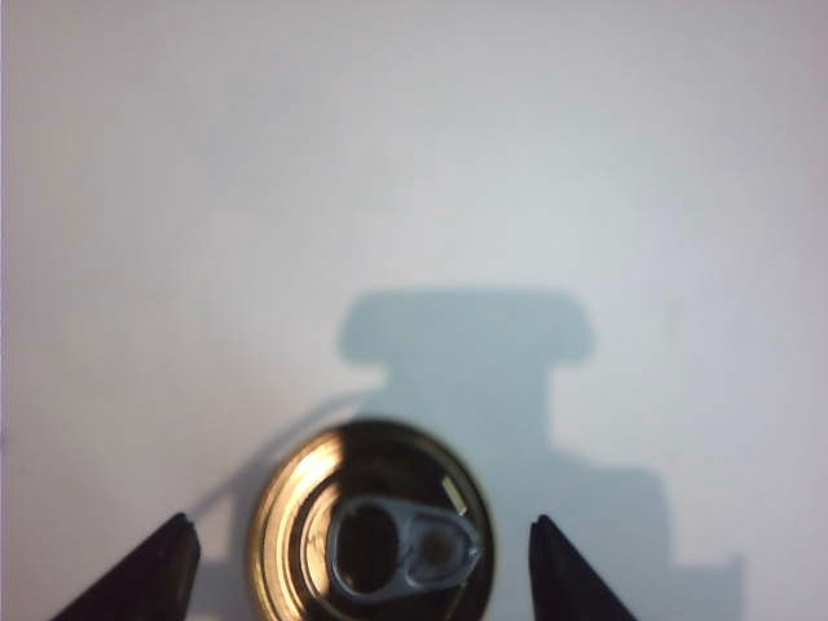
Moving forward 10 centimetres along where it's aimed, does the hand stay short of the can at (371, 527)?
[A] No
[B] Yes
[A] No
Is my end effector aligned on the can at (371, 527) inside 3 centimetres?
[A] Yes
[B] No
[B] No
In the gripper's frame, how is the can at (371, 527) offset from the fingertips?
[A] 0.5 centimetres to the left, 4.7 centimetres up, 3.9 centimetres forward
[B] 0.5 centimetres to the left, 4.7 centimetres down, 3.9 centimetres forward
[B] 0.5 centimetres to the left, 4.7 centimetres down, 3.9 centimetres forward
